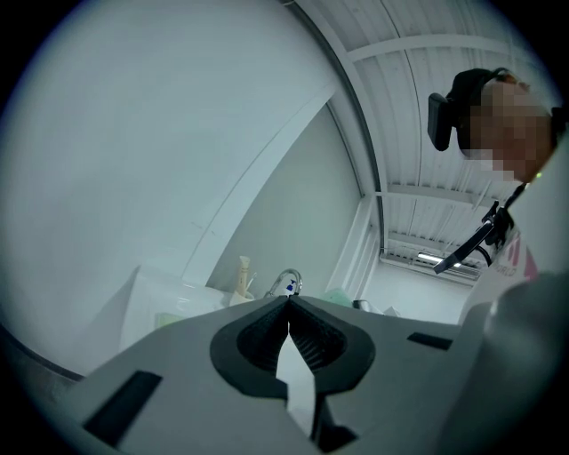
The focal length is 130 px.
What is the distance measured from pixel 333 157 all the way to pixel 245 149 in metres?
1.06

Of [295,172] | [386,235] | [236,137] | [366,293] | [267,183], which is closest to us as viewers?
[236,137]

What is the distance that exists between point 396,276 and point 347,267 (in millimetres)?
2793

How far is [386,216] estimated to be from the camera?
219.4cm

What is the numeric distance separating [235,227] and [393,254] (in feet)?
14.54

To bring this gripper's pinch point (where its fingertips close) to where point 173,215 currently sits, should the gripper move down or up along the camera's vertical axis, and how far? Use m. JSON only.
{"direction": "up", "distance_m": 0.090}

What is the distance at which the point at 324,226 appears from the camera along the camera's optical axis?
1.25m

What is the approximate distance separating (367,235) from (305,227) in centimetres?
209.1

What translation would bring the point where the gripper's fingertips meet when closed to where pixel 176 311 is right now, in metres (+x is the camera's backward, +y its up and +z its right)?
(-0.168, -0.182, -0.313)

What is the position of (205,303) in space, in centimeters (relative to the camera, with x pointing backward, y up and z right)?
(-39.1, -26.5, -27.7)

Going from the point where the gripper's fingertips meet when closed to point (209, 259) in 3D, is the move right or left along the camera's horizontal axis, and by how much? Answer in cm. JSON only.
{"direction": "left", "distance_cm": 27.7}

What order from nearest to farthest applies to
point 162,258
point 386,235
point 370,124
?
point 162,258, point 370,124, point 386,235

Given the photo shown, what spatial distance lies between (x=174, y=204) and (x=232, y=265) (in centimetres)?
41.2

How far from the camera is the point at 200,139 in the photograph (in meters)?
0.34

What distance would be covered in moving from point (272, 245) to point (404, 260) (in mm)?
4136

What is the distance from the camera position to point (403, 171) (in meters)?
1.48

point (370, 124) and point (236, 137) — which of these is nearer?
point (236, 137)

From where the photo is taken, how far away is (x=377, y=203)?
2.11 metres

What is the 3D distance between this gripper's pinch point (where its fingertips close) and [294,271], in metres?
0.47

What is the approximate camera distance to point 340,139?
4.200ft

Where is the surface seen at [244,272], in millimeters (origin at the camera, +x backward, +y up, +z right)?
(-476, -168, -151)

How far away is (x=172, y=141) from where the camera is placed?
29.0 centimetres

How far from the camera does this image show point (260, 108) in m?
0.46

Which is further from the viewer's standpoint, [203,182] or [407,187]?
[407,187]

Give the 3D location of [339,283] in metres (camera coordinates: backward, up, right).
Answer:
(-1.556, -0.700, 0.677)

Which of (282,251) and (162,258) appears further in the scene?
(282,251)

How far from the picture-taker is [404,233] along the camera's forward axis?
248.5 centimetres
